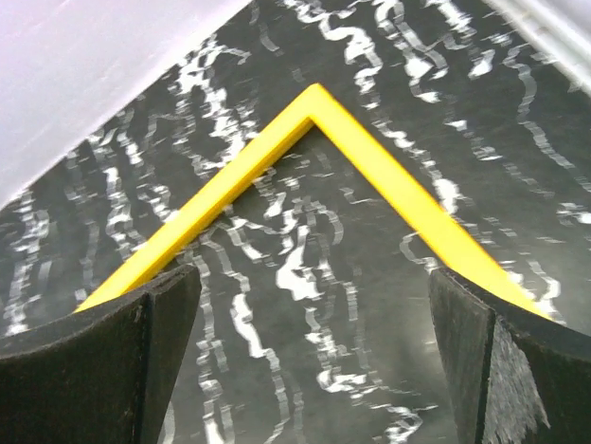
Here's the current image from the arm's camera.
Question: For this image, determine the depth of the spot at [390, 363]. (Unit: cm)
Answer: 25.9 centimetres

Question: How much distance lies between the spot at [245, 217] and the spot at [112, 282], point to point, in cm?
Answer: 13.8 centimetres

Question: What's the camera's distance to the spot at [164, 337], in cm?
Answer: 12.2 centimetres

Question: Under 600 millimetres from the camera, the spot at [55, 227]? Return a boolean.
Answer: true

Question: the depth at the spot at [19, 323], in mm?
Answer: 447 millimetres

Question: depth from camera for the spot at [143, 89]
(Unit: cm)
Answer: 46.8 centimetres

